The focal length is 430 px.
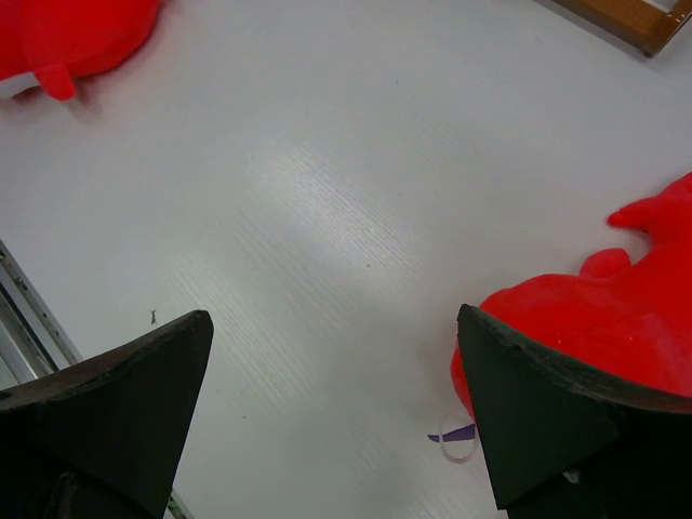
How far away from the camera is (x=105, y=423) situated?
0.278 feet

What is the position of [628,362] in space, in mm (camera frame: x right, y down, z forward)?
(129, 46, 195)

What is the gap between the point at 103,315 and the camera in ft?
1.207

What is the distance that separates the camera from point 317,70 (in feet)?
1.224

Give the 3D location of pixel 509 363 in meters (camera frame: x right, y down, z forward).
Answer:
(0.038, 0.024, 0.101)

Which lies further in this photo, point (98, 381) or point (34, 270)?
point (34, 270)

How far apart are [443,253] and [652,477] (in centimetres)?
26.8

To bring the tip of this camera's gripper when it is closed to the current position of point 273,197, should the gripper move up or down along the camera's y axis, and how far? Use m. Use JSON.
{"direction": "up", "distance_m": 0.074}

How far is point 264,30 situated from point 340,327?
0.282 meters

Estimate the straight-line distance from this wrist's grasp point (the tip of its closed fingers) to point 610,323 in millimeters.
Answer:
142

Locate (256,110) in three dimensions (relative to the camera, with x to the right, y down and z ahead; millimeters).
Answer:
(-81, -135, 377)

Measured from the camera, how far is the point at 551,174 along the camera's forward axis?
12.42 inches

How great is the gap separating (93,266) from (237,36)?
0.250m

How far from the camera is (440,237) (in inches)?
12.71

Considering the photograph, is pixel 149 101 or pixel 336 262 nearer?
pixel 336 262

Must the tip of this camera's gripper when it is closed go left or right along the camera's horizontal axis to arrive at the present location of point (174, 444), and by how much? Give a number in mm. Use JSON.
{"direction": "left", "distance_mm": 43}

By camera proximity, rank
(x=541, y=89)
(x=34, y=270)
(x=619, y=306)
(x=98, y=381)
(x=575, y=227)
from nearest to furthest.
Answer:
1. (x=98, y=381)
2. (x=619, y=306)
3. (x=575, y=227)
4. (x=541, y=89)
5. (x=34, y=270)

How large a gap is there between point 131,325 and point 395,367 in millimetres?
225

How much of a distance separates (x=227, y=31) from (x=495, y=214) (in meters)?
0.301

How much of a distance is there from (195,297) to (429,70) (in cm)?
27.0

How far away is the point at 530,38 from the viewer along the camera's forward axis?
34.0cm

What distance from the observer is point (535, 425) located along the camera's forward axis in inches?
3.42

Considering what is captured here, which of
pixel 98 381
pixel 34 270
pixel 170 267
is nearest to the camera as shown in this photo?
pixel 98 381

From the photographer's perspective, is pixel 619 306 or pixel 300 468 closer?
pixel 619 306

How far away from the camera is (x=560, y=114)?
32.3cm

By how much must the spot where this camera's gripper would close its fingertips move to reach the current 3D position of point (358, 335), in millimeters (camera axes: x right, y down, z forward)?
(13, 35, 172)

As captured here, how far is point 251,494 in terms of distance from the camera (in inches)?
12.33
